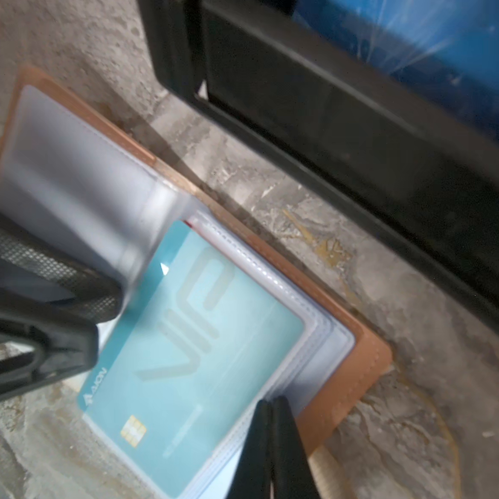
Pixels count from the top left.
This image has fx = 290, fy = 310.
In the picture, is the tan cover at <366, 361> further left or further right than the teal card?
right
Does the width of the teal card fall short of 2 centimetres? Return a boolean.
false
